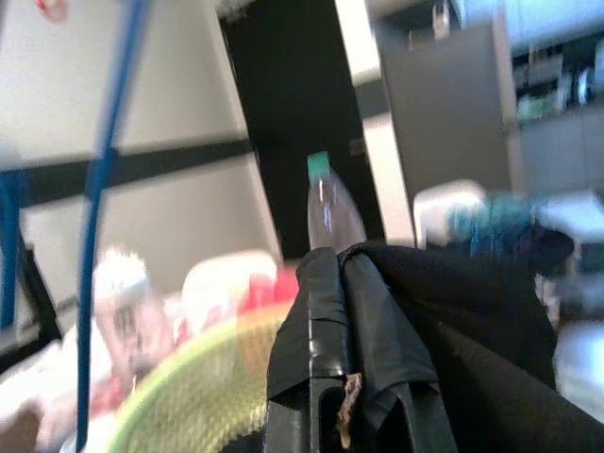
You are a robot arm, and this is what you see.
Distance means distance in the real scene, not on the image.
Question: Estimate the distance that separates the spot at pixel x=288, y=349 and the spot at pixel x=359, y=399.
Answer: about 1.4 cm

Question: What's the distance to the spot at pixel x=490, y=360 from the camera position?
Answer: about 8.9 cm

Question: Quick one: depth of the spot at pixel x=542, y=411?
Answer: about 8.3 cm

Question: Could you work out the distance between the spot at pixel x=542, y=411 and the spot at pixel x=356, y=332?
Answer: about 4.9 cm

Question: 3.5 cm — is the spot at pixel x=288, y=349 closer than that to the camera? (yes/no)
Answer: no

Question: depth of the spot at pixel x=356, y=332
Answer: about 7.1 cm

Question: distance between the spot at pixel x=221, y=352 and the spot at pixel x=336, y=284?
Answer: about 30.5 cm

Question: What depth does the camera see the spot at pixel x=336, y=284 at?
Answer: about 8.0 cm

